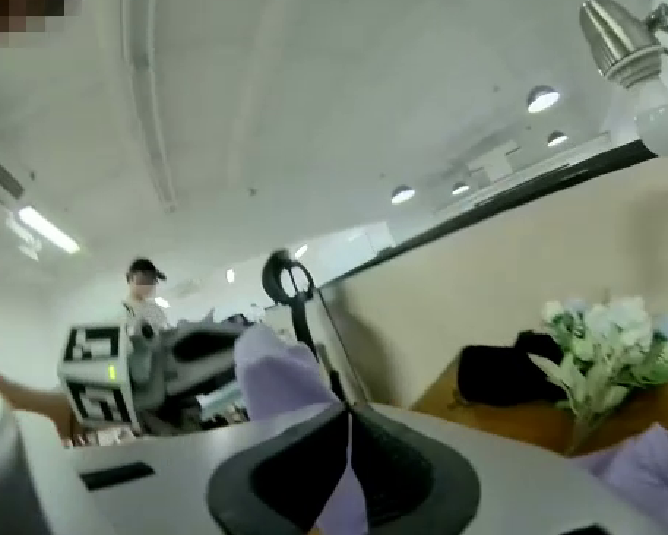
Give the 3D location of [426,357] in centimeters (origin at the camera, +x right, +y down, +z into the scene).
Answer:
(25.4, 24.6, 54.2)

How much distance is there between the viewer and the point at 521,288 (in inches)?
12.26

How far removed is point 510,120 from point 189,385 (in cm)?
548.7

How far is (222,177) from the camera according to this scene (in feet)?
10.88

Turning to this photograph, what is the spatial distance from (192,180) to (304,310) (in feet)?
12.09

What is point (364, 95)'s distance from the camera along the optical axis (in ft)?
9.14

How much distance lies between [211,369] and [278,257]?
1.673 feet

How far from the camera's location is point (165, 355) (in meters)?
0.18

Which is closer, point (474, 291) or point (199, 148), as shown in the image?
point (474, 291)

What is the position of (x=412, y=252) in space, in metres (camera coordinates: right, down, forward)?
(0.187, -0.039, 0.507)

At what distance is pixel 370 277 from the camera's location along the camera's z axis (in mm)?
662

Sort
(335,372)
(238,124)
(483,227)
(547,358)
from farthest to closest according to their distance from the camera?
(238,124), (335,372), (483,227), (547,358)

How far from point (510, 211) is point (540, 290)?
0.475 ft

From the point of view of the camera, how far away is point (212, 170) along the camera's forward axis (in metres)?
3.17

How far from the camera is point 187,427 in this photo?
0.578ft

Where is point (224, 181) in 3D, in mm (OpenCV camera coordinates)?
(-1783, -1415, 3382)

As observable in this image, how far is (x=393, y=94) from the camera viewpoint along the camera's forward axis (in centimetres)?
279.8

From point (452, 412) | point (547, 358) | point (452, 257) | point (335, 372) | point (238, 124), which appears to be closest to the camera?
point (547, 358)

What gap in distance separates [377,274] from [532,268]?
402 mm

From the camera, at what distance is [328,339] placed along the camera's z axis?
1.06m

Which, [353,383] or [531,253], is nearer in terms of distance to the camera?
[531,253]

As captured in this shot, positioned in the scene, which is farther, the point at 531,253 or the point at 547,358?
the point at 531,253

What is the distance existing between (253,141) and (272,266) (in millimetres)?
3207
